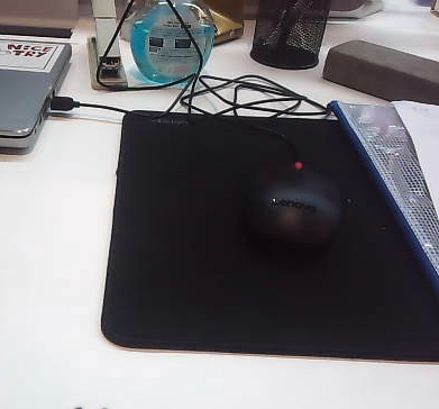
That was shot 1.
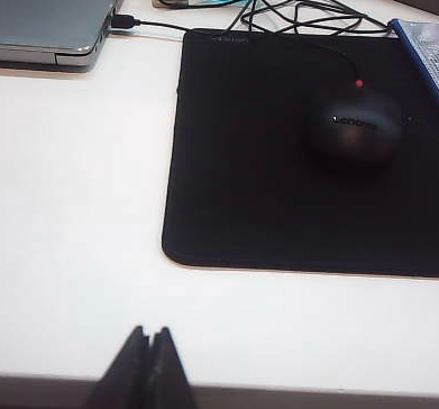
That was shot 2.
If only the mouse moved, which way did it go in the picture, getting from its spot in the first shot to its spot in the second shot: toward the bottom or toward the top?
Toward the top

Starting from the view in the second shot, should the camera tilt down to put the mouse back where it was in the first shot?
No

